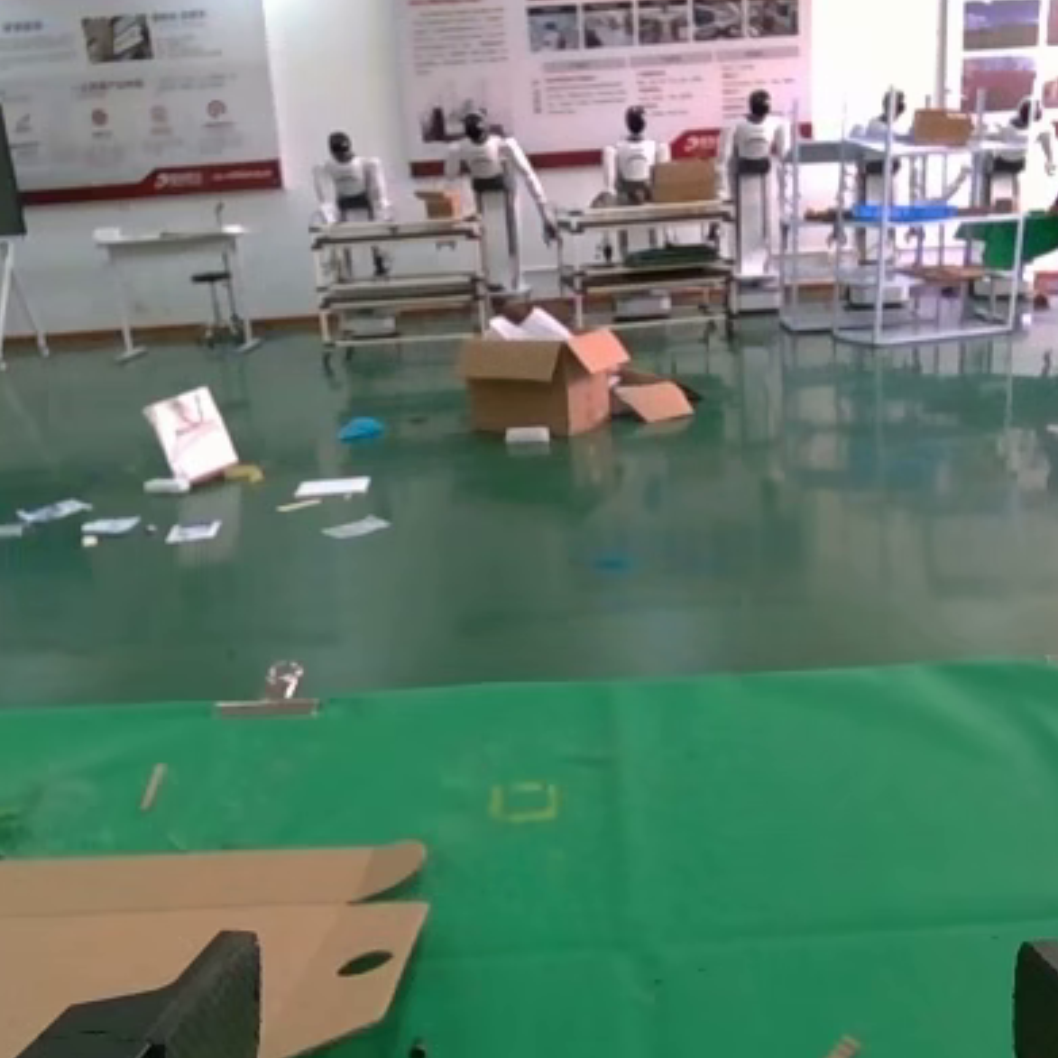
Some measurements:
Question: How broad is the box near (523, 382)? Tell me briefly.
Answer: Width-wise, the box near (523, 382) comes in at 34.7 cm.

